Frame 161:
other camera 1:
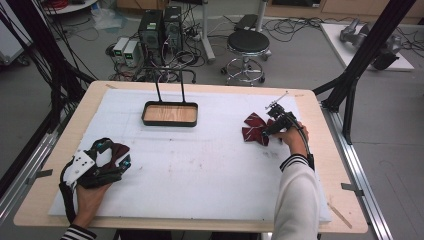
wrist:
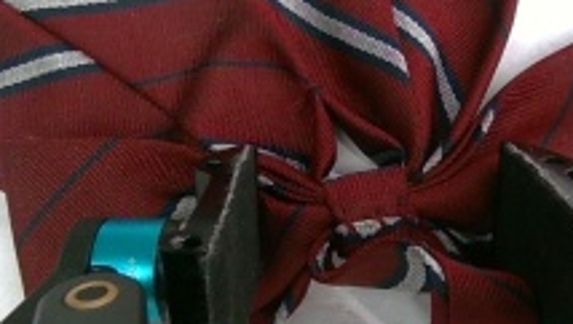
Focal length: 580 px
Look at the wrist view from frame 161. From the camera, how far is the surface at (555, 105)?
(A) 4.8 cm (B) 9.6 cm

B

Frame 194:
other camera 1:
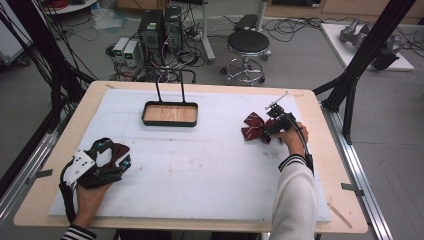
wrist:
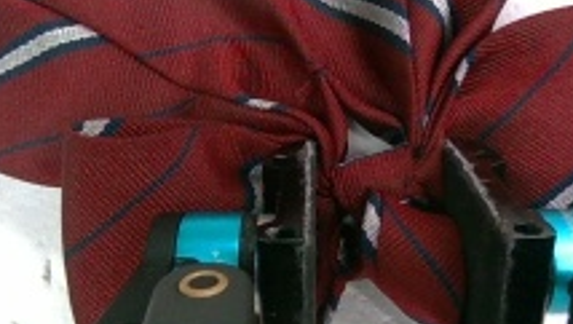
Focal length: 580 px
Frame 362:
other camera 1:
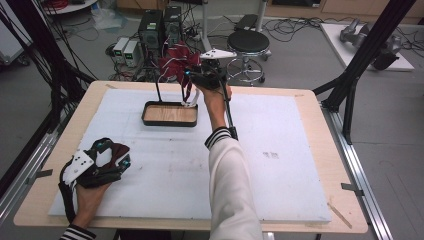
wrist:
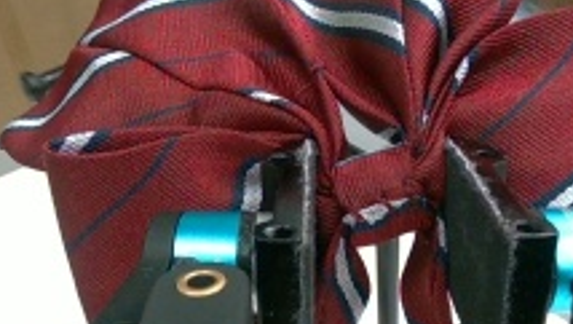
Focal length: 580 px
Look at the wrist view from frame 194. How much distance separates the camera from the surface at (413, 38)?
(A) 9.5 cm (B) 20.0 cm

A

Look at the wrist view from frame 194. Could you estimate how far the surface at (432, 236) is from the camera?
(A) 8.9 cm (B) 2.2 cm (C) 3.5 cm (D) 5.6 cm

A

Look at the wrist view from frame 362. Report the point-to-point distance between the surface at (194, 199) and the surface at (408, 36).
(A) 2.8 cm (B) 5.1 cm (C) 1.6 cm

B

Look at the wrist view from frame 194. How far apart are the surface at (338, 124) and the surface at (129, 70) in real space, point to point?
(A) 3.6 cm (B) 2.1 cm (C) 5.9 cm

A

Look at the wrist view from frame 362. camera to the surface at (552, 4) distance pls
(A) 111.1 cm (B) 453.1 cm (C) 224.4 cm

C

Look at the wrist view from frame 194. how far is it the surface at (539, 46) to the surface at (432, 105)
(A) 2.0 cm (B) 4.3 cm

A

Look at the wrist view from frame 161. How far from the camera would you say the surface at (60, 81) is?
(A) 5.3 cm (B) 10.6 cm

B

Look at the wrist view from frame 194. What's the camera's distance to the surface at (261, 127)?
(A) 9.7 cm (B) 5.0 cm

A

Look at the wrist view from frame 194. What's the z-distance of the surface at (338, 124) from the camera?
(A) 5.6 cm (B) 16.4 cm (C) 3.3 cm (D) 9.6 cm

D

